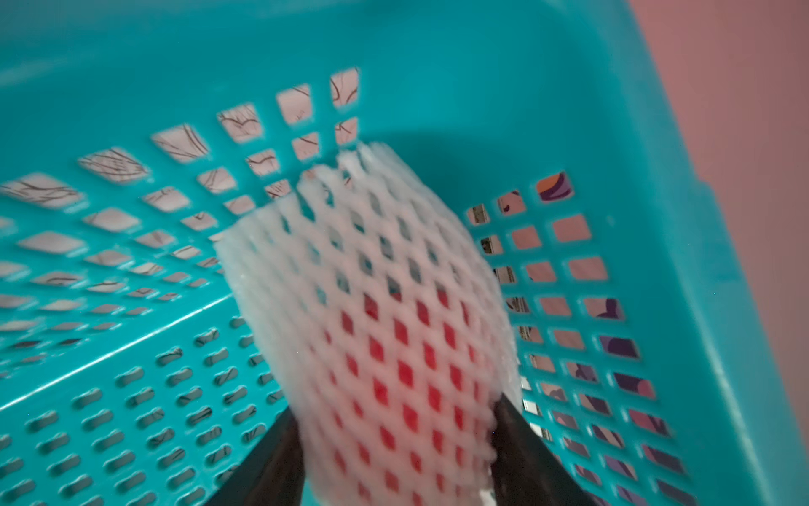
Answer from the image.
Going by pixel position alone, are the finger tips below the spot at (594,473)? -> No.
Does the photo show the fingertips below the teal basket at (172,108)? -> Yes.
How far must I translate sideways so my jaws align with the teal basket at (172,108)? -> Just about 37 millimeters to the left.
